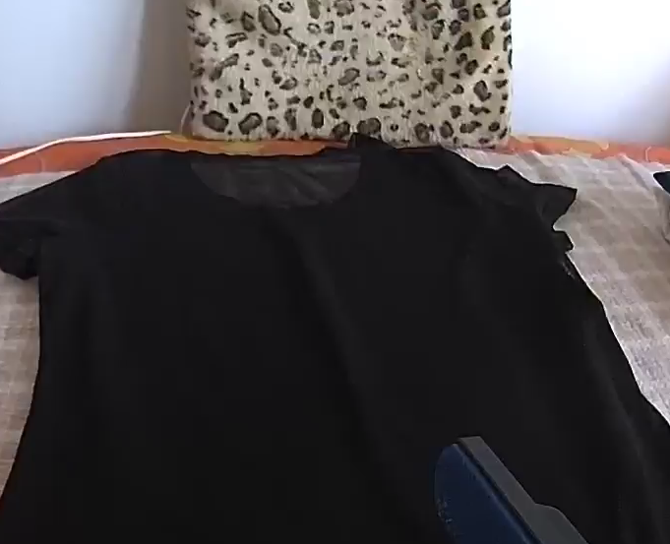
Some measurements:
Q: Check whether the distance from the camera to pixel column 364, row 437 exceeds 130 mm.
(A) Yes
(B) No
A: (A) Yes
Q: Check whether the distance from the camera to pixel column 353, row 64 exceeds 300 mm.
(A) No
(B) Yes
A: (B) Yes
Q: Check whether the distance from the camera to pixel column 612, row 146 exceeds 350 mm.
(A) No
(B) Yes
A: (B) Yes
